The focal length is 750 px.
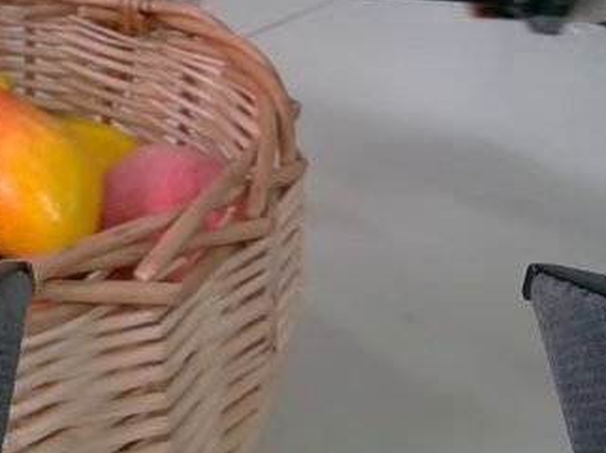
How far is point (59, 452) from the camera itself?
0.520 ft

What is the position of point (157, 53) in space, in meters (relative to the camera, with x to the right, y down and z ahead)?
(-0.055, -0.065, 0.275)

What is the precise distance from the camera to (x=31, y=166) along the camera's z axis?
0.214 m

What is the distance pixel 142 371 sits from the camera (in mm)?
161

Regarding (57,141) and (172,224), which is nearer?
(172,224)

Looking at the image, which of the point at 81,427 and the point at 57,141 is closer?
the point at 81,427

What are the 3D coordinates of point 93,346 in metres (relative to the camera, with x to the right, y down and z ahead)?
(-0.043, 0.025, 0.147)

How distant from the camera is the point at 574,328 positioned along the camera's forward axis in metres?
0.096

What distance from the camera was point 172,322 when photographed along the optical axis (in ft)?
0.528

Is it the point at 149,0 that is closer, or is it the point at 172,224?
the point at 172,224

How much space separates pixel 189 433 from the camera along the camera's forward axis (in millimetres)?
188

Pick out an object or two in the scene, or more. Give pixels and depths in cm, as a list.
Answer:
- pink peach (172, 187): 22.7 cm

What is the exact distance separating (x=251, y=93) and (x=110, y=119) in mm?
80

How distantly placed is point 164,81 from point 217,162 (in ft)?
0.174

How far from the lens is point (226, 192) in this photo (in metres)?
0.173

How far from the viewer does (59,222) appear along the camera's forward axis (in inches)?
8.29

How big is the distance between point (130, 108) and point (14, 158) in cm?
8.1

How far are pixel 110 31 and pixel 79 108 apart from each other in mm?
37
